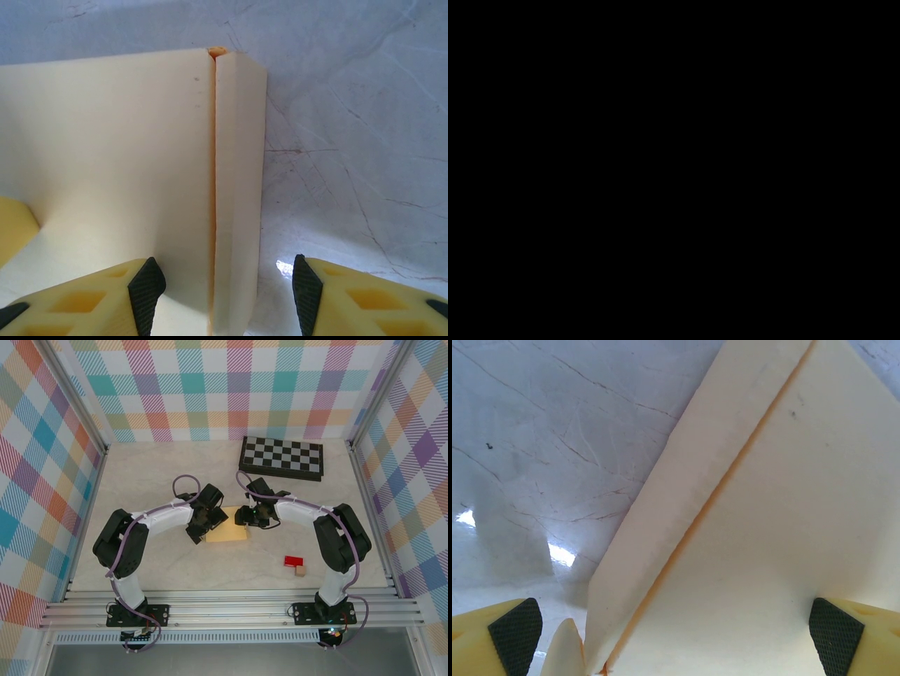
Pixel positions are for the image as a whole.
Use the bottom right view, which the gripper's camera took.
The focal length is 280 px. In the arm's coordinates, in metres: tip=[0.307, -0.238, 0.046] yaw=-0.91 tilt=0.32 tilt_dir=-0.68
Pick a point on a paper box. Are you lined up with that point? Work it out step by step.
Paper box: pixel (789, 515)
Spot straight below the gripper: (674, 612)
Gap right in the image ≈ 0.033 m
Gap up in the image ≈ 0.035 m
Image right, in the arm's axes = (cos(yaw), sin(yaw)) = (cos(-0.91), sin(-0.91)) = (0.614, -0.790)
Image up, in the arm's axes = (-sin(yaw), cos(yaw)) = (0.790, 0.614)
Move = gap right × image right + gap up × image up = 0.033 × (0.614, -0.790) + 0.035 × (0.790, 0.614) = (0.048, -0.005) m
Target = tip + move = (0.307, -0.238) + (0.048, -0.005) = (0.355, -0.243) m
Length of the move = √(0.048² + (-0.005)²) = 0.048 m
Lined up (within 0.02 m)? 0.048 ≥ 0.02, so no
